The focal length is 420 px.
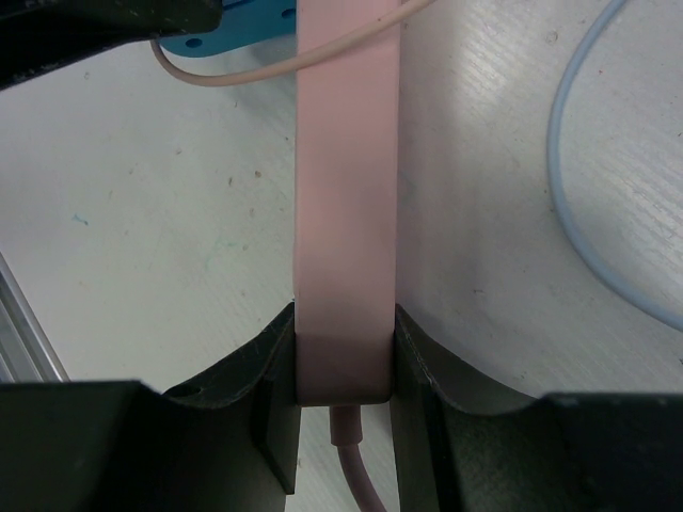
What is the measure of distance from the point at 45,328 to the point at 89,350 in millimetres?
48

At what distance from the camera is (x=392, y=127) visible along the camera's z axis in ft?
0.358

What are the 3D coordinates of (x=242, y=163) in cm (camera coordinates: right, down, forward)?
(-4.6, -4.3, 18.1)

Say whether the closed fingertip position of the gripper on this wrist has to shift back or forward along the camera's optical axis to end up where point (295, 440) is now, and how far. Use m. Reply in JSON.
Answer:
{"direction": "back", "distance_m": 0.024}

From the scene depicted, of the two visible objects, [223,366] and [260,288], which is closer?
[223,366]

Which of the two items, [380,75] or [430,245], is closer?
[380,75]

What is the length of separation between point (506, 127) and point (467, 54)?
2.7 cm

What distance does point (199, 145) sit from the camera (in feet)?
0.632

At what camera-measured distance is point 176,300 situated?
205 millimetres

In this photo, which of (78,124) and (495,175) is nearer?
(495,175)

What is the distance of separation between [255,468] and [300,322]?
0.043 metres

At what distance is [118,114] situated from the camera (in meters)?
0.218

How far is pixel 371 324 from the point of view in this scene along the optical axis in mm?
112

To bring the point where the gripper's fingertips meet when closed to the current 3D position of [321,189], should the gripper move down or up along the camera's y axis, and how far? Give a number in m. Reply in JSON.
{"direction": "up", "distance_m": 0.037}

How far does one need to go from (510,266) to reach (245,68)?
134 millimetres

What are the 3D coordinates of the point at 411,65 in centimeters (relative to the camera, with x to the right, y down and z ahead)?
(2.1, -6.8, 14.4)

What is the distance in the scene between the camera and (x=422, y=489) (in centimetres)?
8.3

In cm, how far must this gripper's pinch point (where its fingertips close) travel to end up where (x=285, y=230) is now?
4.6

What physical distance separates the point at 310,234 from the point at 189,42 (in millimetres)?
100

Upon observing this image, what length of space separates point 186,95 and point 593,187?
0.571ft

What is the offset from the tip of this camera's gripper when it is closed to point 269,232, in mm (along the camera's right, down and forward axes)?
(-32, -31, 27)

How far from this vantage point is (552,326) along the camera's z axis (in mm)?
128

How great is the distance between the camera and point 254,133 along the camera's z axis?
0.580 ft

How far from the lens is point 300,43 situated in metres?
0.108

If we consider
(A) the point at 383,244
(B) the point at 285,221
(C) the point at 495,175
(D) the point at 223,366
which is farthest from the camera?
(B) the point at 285,221

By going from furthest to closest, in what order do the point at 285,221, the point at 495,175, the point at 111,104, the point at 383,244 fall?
1. the point at 111,104
2. the point at 285,221
3. the point at 495,175
4. the point at 383,244

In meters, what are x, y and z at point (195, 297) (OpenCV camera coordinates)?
(-0.073, 0.016, 0.199)
